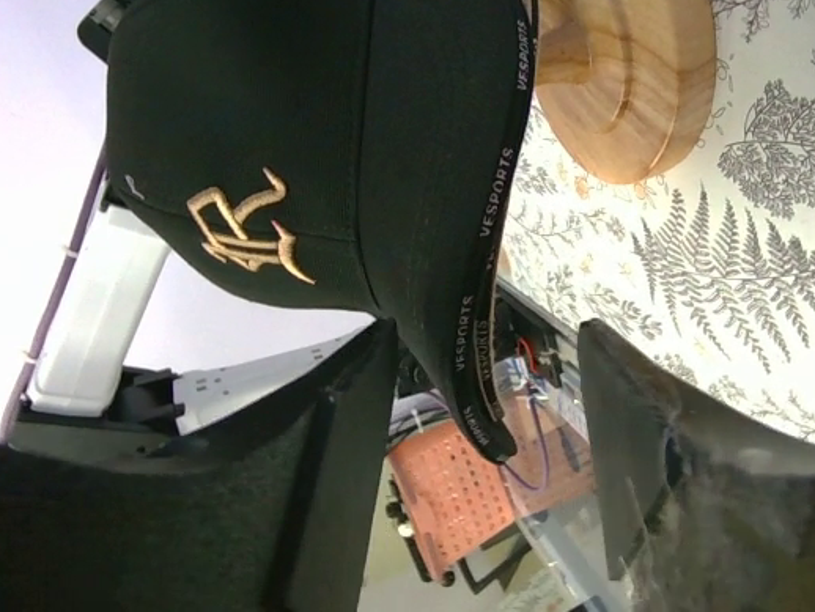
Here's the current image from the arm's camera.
would the gripper's fingertips end up beyond the black cap seen at (x=326, y=54) after going 0.07m forward?
[A] No [B] Yes
A
Is the direct distance between the wooden stand seen at (x=628, y=49) and the gripper's fingertips at most 0.08m?
[A] Yes [B] No
B
Does a move to the right take the gripper away from the black cap seen at (x=326, y=54)?
[A] No [B] Yes
B
